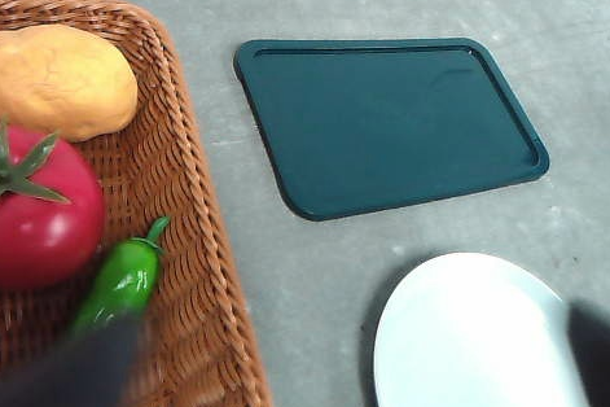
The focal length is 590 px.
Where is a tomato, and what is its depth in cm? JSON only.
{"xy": [26, 240], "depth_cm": 26.8}
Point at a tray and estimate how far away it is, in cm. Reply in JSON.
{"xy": [374, 126], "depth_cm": 48.6}
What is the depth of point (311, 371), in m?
0.359
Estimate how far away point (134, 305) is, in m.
0.302
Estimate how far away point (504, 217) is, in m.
0.493
